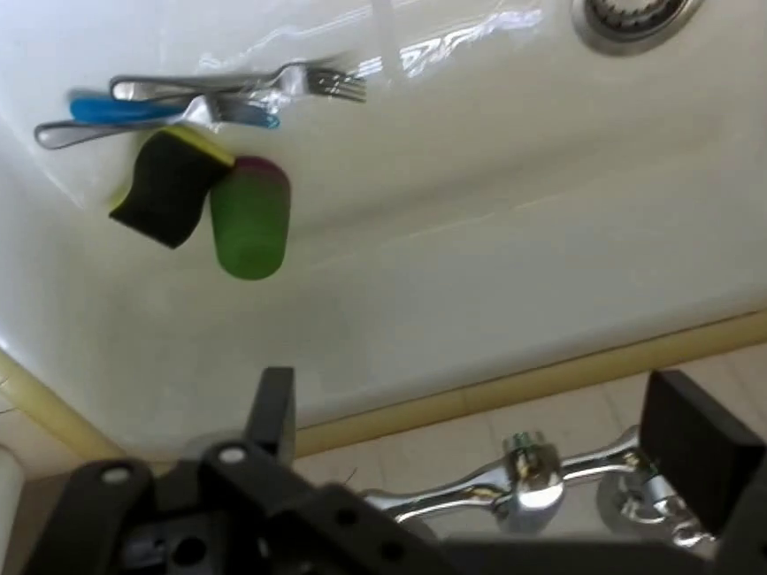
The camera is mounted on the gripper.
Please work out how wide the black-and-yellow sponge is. Looks like 2.8 inches.
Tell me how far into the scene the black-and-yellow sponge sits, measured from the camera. Depth: 23.5 inches.
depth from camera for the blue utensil Looks like 21.4 inches.
